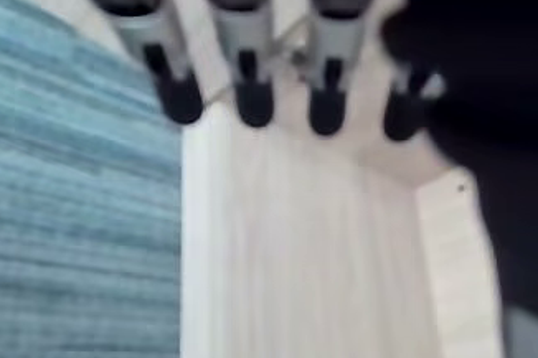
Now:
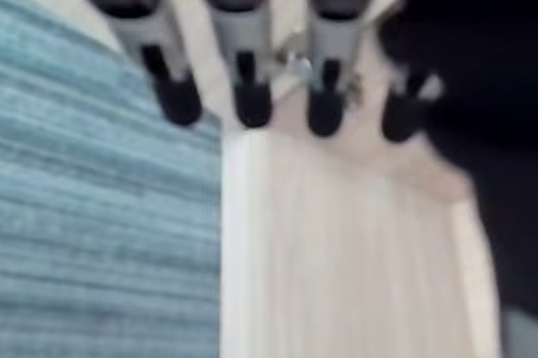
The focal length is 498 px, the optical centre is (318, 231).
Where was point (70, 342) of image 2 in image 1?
[20, 320]
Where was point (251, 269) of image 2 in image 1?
[211, 247]
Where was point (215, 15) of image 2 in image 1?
on the gripper
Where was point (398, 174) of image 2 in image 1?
[362, 155]
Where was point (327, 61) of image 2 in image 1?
on the gripper
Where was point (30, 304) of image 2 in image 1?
out of view
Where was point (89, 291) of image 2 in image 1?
[42, 269]
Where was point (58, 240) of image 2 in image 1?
[8, 216]
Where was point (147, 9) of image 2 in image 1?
on the gripper
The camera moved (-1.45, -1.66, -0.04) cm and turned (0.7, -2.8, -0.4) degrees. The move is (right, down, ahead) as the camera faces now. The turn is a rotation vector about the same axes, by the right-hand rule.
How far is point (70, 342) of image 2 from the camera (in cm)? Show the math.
Match in image 1: (20, 320)
Lens distortion: small
Corrected for the turn = (20, 320) rotated by (-0.7, 2.8, 0.4) degrees = (51, 322)
Disparity in y = 322 - 342 = -20 px
Pixels from centre = 322 - 231 = 91 px
Depth = (focal length * move down - pixels from centre * move ahead) / disparity = (498 * (-1.66) - 91 * (-0.04)) / (-20) = (-826.68 - (-3.64)) / (-20) = -823.04 / (-20) = 41.2 cm
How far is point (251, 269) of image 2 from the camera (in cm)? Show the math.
Match in image 1: (211, 247)
Lens distortion: small
Corrected for the turn = (211, 247) rotated by (-0.7, 2.8, 0.4) degrees = (236, 252)
Disparity in y = 252 - 269 = -17 px
Pixels from centre = 252 - 231 = 21 px
Depth = (focal length * move down - pixels from centre * move ahead) / disparity = (498 * (-1.66) - 21 * (-0.04)) / (-17) = (-826.68 - (-0.84)) / (-17) = -825.84 / (-17) = 48.6 cm
